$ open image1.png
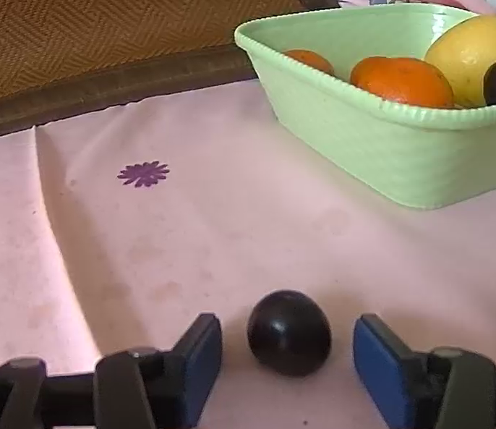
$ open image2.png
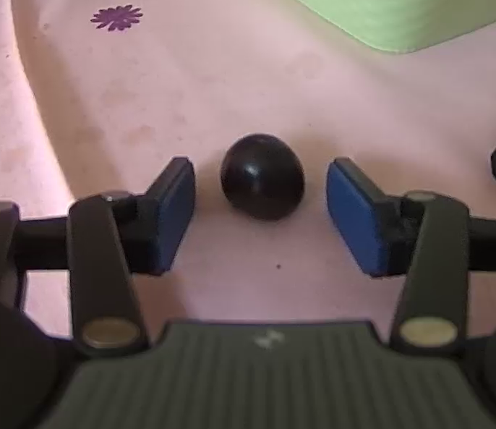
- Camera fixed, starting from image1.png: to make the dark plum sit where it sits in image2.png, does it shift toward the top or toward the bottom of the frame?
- Toward the top
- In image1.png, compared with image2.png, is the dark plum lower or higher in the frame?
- Lower
